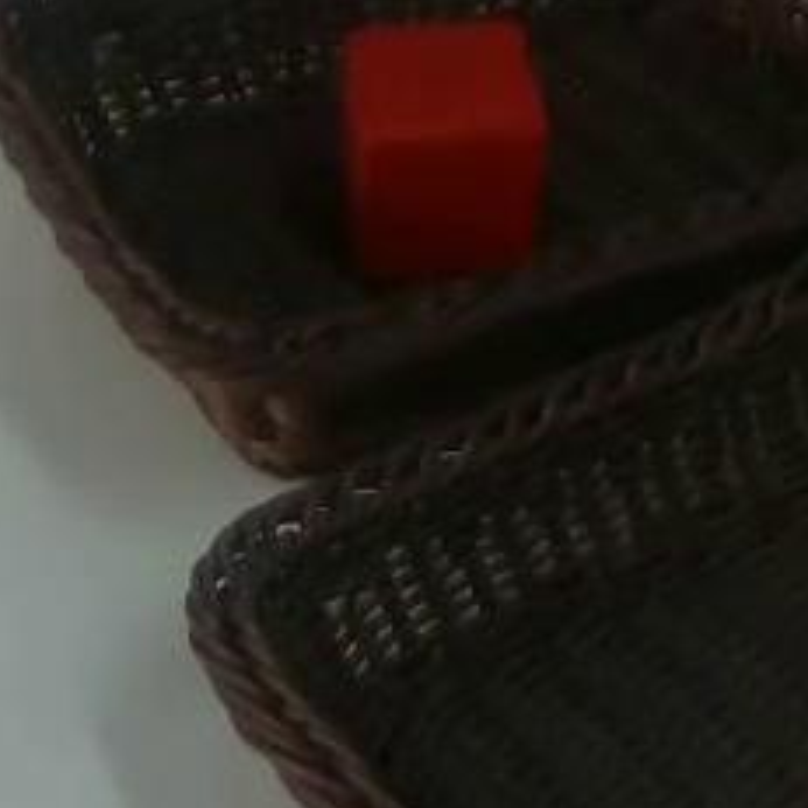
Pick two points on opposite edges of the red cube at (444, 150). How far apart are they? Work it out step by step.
True size ≈ 5.3 cm
Opposite edges: (346, 154), (545, 146)
Size in pixels = √((545 - 346)² + (154 - 146)²) = 199 px
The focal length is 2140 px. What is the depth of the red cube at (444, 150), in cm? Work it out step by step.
Depth = focal length · true size / size in pixels = 2140 · 5.3 / 199 = 57.0 cm
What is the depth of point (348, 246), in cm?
62.0
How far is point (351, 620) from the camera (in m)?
0.499
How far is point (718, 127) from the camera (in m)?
0.655
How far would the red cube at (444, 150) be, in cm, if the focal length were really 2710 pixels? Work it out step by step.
Depth = focal length · true size / size in pixels = 2710 · 5.3 / 199 = 72.2 cm
